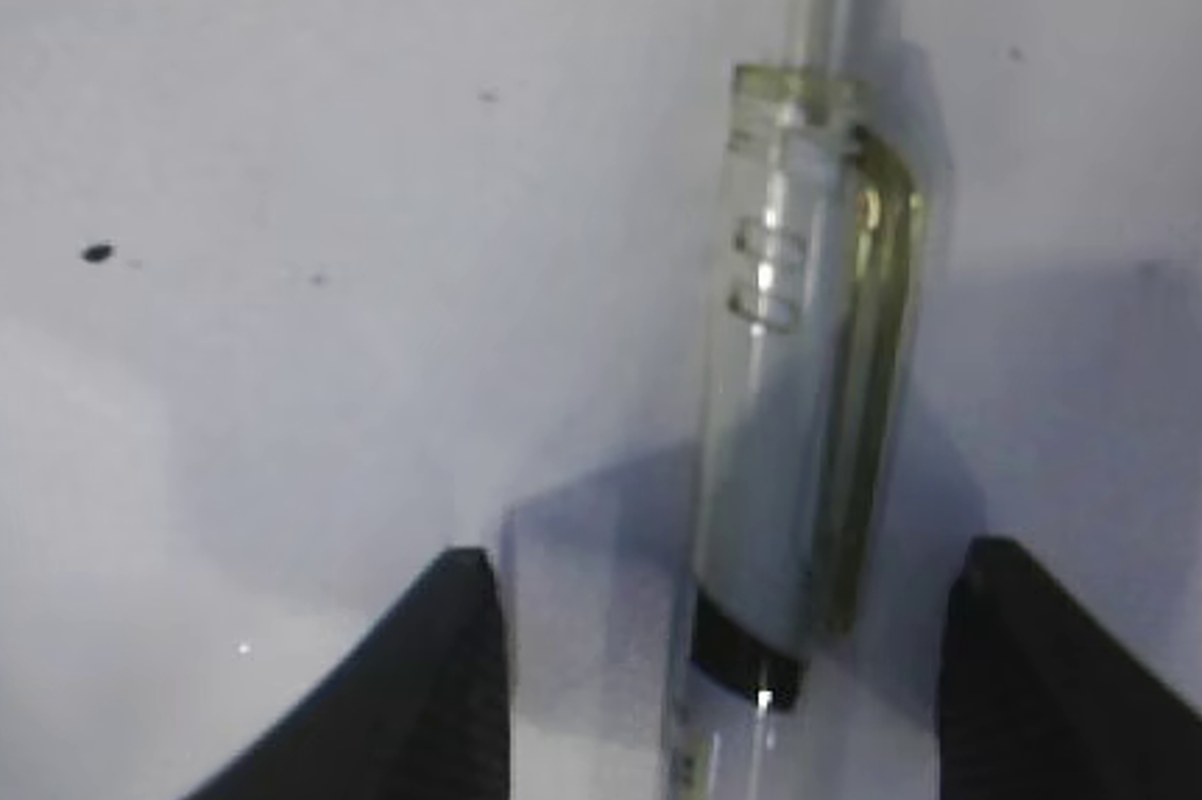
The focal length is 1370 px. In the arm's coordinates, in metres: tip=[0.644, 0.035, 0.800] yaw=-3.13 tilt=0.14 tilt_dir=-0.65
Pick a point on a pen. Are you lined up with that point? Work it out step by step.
Pen: at (779, 519)
Where the gripper would land: (715, 581)
Offset right in the picture: about 0.006 m
Offset up in the picture: about 0.010 m
Picture right, in the arm's axes = (cos(yaw), sin(yaw)) = (cos(-3.13), sin(-3.13)) = (-1.000, -0.012)
Picture up, in the arm's axes = (-sin(yaw), cos(yaw)) = (0.012, -1.000)
Move = offset right * picture right + offset up * picture up = 0.006 * (-1.000, -0.012) + 0.010 * (0.012, -1.000) = (-0.006, -0.010) m
Target = tip + move = (0.644, 0.035) + (-0.006, -0.010) = (0.638, 0.025) m
Distance to move = sqrt((-0.006)^2 + (-0.010)^2) = 0.012 m
Lined up (within 0.02 m)? 0.012 < 0.02, so yes
